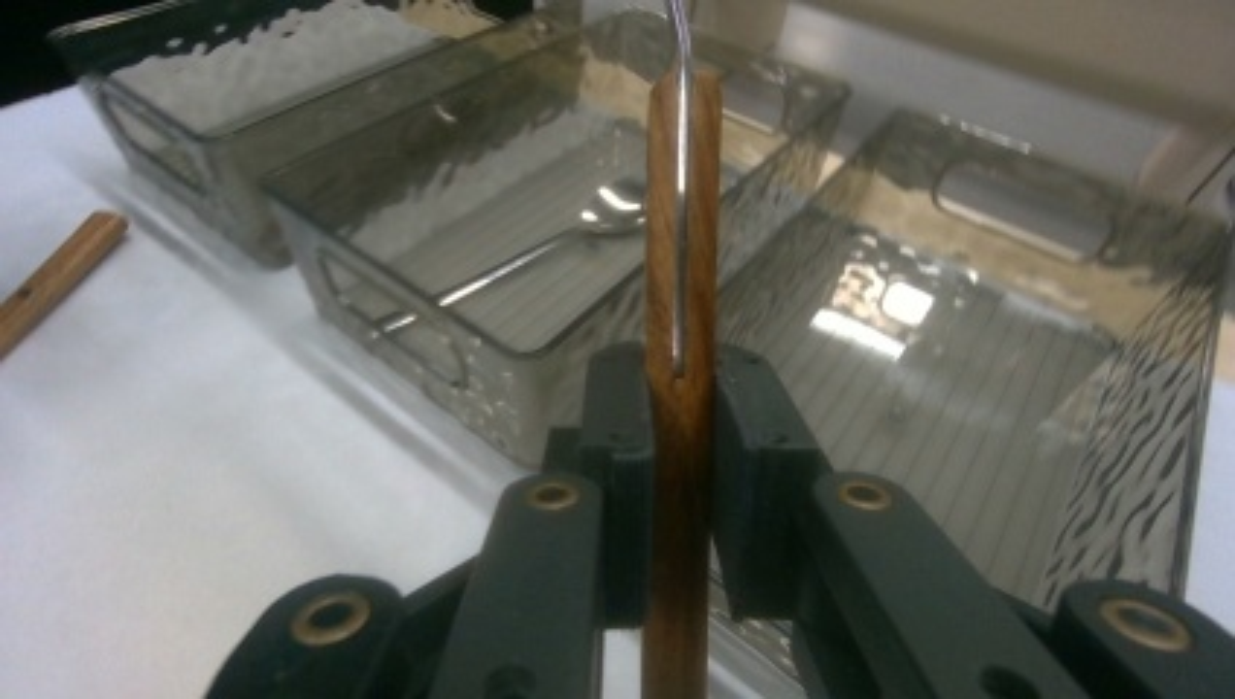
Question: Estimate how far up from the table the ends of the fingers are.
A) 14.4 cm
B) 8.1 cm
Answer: A

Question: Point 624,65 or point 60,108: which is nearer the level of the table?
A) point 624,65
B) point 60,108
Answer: B

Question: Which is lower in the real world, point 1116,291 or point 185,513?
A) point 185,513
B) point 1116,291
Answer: A

